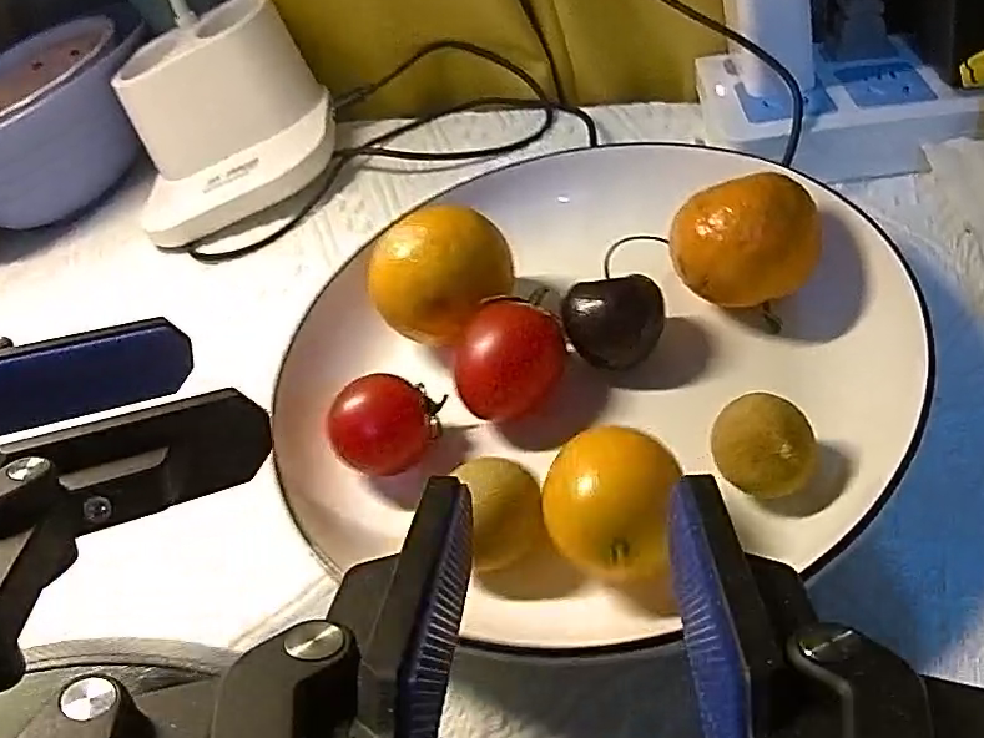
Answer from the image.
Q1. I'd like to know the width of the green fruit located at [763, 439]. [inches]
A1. approximately 1.0 in

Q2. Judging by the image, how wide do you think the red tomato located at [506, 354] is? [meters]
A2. approximately 0.027 m

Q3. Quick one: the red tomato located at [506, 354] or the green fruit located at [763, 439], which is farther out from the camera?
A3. the red tomato

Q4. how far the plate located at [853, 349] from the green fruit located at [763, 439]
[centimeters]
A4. approximately 5.2 cm

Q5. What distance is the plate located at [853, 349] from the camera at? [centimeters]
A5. approximately 20.2 cm

